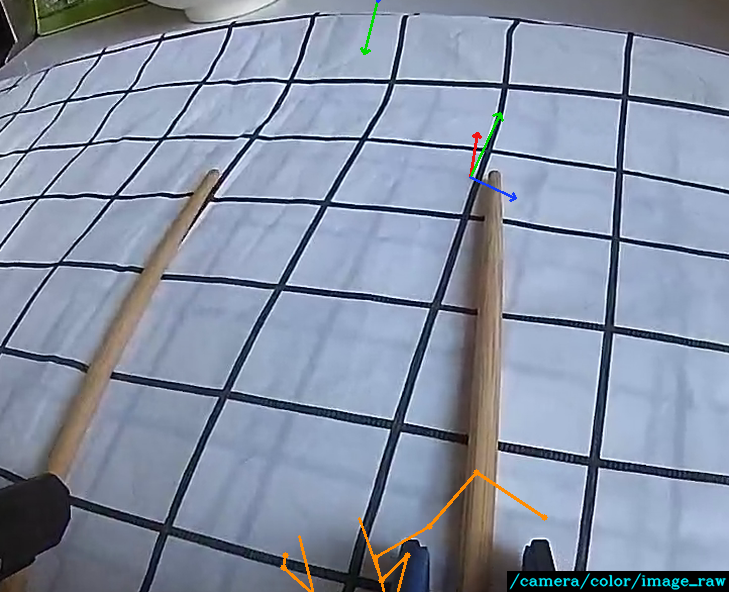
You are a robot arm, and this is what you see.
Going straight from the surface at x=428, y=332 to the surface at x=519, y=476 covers 4.7 cm.
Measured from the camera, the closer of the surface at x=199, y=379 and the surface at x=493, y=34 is the surface at x=199, y=379.
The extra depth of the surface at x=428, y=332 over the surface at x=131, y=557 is 3.2 cm.
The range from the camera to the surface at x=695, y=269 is 16.5 cm.
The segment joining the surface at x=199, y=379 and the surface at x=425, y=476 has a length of 6.8 cm.
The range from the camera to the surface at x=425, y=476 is 13.4 cm.
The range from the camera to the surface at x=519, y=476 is 13.0 cm.
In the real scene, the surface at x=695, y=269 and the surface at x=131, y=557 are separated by 17.2 cm, point to point.
